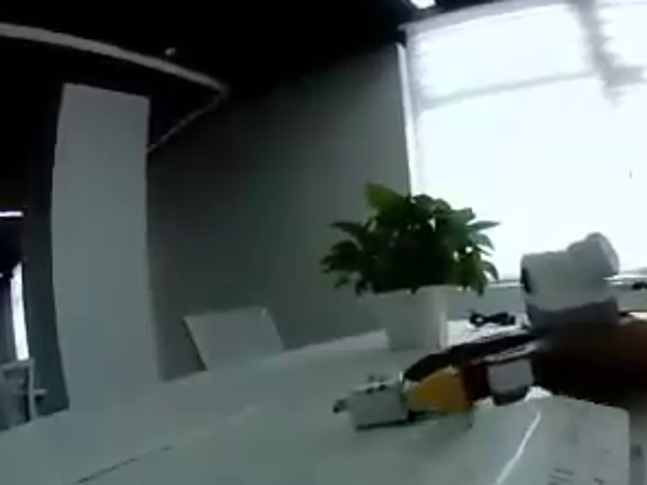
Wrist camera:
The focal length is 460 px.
How much more distant than pixel (567,237) is pixel (263,160)? 1.05 metres.
What is the distance between the camera and pixel (514,298)? 2.19 metres.
Which one's further back, pixel (97,291) or pixel (189,269)? Pixel (189,269).
For this image, determine the depth of pixel (267,164). 3.16 metres.
